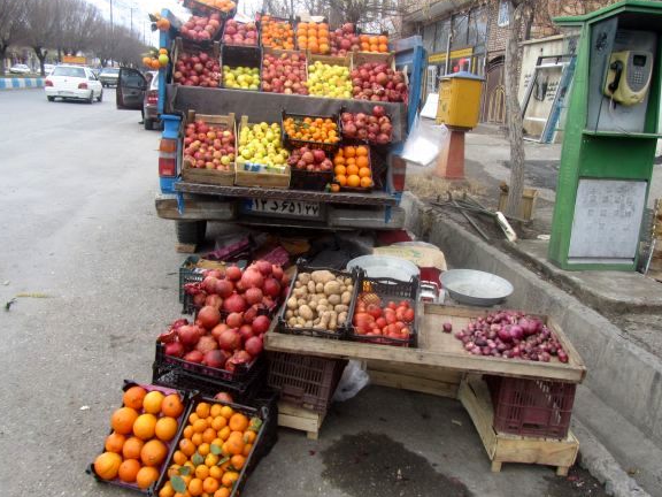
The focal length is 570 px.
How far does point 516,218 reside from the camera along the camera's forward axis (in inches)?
265

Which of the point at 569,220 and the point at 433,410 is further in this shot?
the point at 569,220

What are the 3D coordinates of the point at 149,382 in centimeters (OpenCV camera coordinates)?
(-123, 91, 390)

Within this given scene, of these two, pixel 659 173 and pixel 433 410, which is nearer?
pixel 433 410

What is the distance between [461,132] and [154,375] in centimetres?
806

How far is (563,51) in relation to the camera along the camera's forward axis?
54.1ft

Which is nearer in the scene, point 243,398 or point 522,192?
point 243,398

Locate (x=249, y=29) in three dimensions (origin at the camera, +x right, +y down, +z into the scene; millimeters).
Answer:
(-1147, -3101, 8037)

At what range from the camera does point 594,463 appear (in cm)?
325

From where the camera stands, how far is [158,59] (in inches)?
240

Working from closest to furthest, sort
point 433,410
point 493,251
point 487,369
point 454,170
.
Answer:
point 487,369 < point 433,410 < point 493,251 < point 454,170

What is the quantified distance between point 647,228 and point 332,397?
16.2 ft

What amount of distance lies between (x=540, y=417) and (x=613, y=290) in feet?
6.02

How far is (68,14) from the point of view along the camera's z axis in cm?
6843

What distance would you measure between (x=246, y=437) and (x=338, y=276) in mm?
1344

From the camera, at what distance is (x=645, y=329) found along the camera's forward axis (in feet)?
13.5

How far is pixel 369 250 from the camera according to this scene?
6.15m

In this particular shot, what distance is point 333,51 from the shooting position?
26.4 feet

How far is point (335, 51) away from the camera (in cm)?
804

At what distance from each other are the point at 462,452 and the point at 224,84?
520 cm

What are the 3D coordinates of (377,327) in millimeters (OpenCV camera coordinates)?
(287, 485, 3508)

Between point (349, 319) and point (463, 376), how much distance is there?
1.06 metres

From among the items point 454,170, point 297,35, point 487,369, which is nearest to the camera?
point 487,369
